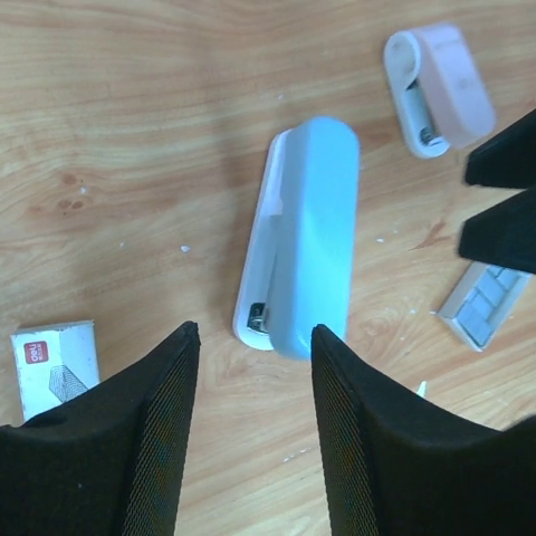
> For the small white box located at 54,348, what's the left/right correction for the gripper?
Left by 7.9 centimetres.
> What's the distance to the small white box located at 54,348 from the camera position?
19.1 centimetres.
